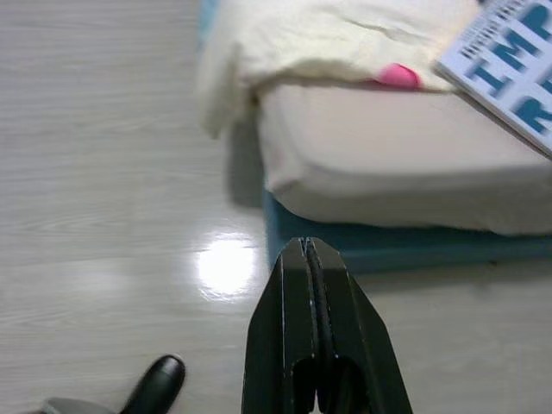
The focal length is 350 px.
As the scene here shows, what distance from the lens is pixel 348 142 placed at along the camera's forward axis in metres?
0.349

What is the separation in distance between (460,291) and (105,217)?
823mm

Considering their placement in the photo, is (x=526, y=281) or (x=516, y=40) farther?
(x=526, y=281)

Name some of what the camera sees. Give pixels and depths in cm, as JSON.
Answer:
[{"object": "book", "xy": [508, 65], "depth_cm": 35.1}]

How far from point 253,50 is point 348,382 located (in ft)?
1.279

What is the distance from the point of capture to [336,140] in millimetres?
351

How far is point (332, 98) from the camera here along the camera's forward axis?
365mm

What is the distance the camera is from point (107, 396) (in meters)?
0.608

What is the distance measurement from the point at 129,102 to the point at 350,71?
0.671 meters

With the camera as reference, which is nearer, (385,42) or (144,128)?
(385,42)

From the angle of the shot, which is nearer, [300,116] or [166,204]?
[300,116]

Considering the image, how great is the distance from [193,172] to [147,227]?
0.520 feet

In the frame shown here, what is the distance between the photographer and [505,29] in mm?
353

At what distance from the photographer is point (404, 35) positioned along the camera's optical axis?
0.364 m

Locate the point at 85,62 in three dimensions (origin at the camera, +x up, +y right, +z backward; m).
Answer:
(0.365, -0.492, -0.898)

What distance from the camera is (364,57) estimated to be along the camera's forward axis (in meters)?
0.356

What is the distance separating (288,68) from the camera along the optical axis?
370 mm

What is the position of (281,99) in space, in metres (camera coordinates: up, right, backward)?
(0.118, 0.007, -0.395)
